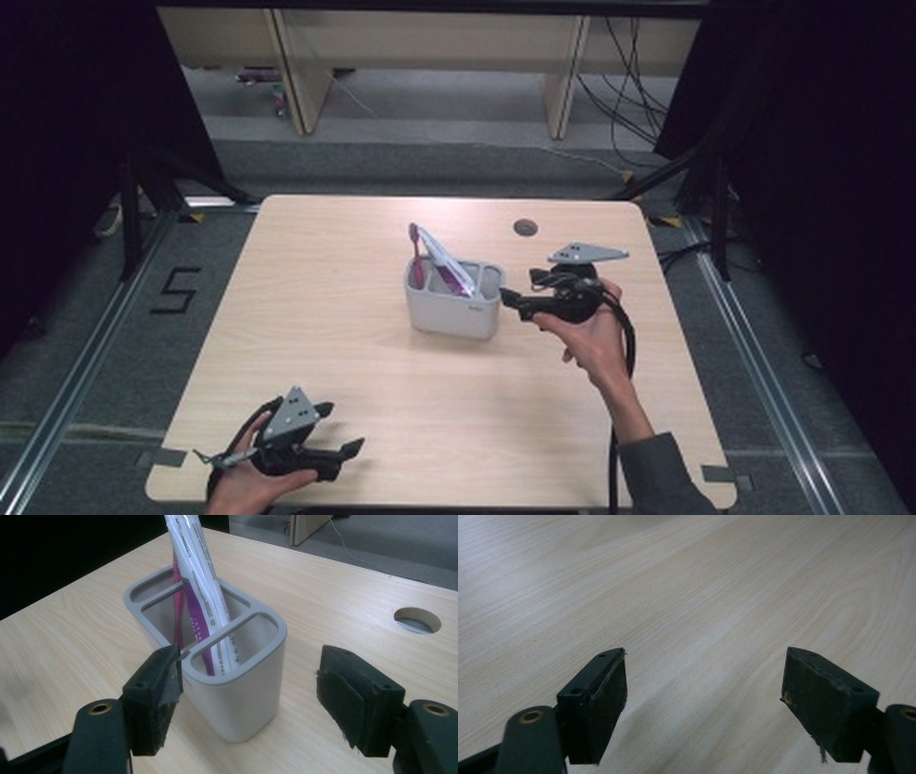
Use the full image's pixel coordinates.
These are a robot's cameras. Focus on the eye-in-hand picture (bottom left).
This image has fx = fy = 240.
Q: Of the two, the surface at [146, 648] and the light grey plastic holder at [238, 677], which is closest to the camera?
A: the light grey plastic holder at [238, 677]
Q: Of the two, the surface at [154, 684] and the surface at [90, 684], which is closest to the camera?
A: the surface at [154, 684]
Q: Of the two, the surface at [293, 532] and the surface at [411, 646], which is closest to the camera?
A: the surface at [411, 646]
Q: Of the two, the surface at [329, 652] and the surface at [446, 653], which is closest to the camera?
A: the surface at [329, 652]
